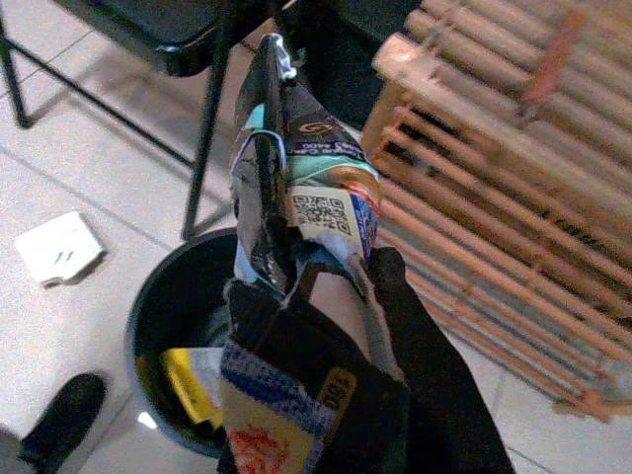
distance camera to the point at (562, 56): 14.7 in
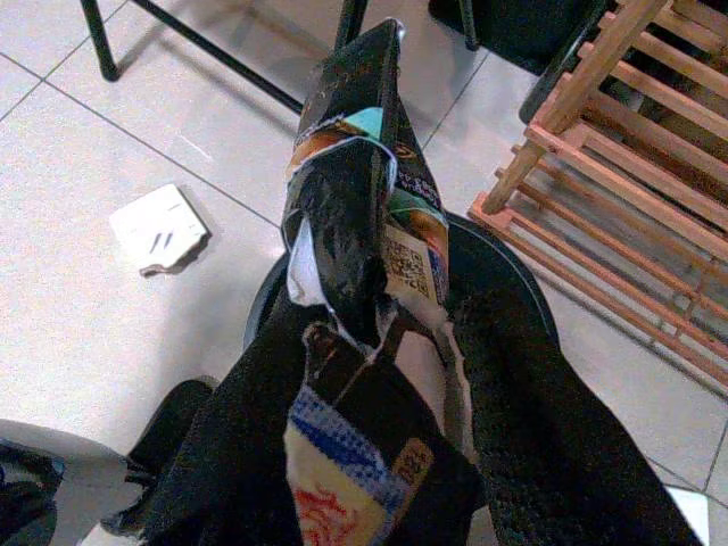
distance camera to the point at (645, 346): 25.1 in
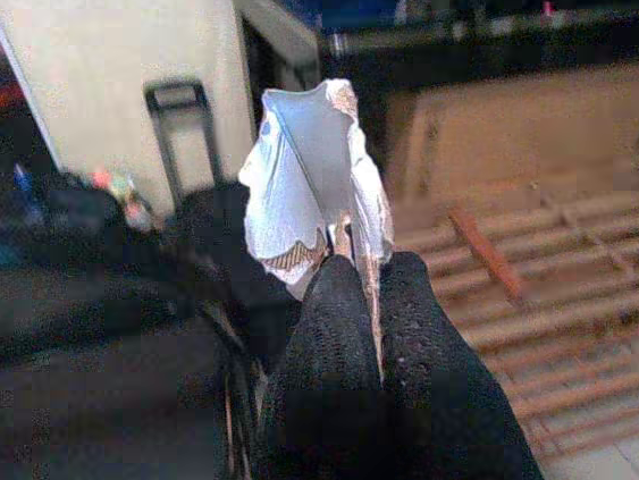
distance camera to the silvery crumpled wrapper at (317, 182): 4.7 in
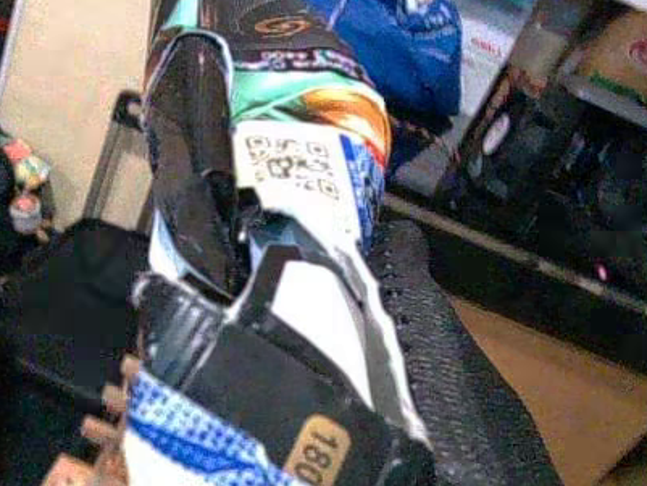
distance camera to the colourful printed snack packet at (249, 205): 2.7 in
